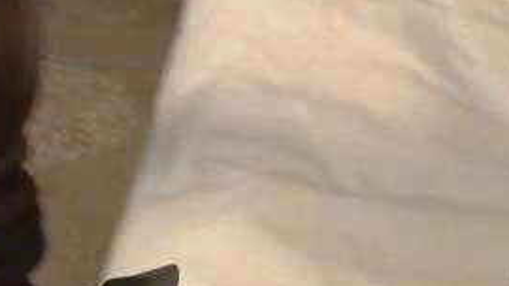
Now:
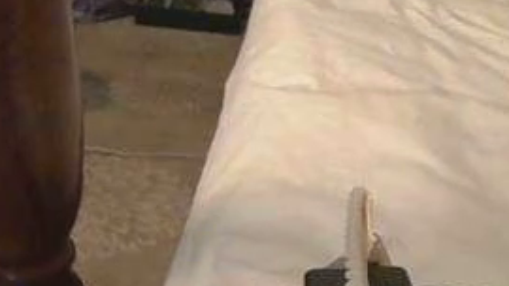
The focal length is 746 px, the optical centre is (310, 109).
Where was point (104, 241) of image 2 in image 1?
[45, 149]
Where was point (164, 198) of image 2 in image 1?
[108, 107]
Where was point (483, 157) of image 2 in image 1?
[470, 66]
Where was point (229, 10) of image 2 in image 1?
out of view
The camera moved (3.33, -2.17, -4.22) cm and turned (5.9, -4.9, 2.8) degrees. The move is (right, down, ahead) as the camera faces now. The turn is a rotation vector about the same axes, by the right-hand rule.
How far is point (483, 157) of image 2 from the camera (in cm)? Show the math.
Same point in image 1: (470, 66)
Lens distortion: small
Corrected for the turn = (470, 66) rotated by (-5.9, 4.9, -2.8) degrees = (537, 133)
Shift in x = 537 - 483 = 54 px
Pixels from centre = 537 - 310 = 227 px
Depth = (focal length · move right - pixels from centre · move ahead) / shift = (746 · 3.33 - 227 · (-4.22)) / 54 = (2484.18 - (-957.94)) / 54 = 3442.12 / 54 = 63.7 cm
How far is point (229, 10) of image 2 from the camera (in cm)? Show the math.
Same point in image 1: out of view, so can't triangulate
Depth ≈ 294.5 cm
